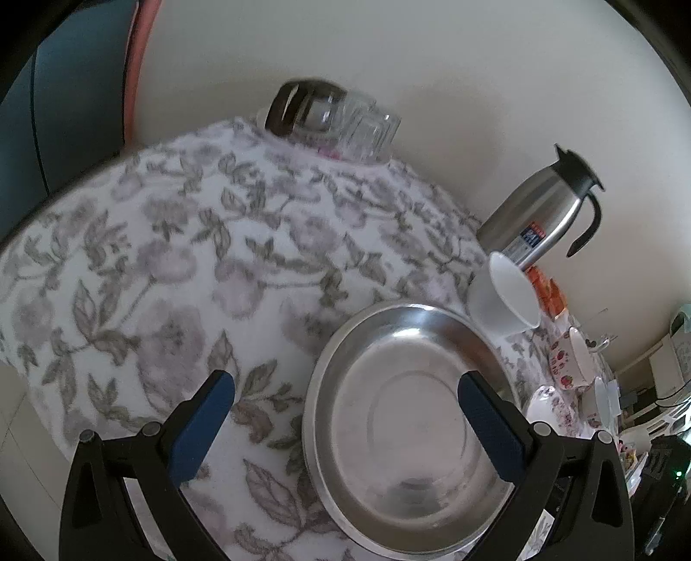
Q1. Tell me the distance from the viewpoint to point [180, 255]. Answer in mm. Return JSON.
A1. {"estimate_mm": 208}

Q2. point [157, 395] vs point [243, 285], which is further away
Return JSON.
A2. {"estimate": "point [243, 285]"}

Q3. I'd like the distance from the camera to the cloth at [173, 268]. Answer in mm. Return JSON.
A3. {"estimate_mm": 199}

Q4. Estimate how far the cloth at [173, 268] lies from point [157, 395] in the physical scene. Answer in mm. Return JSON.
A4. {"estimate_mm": 112}

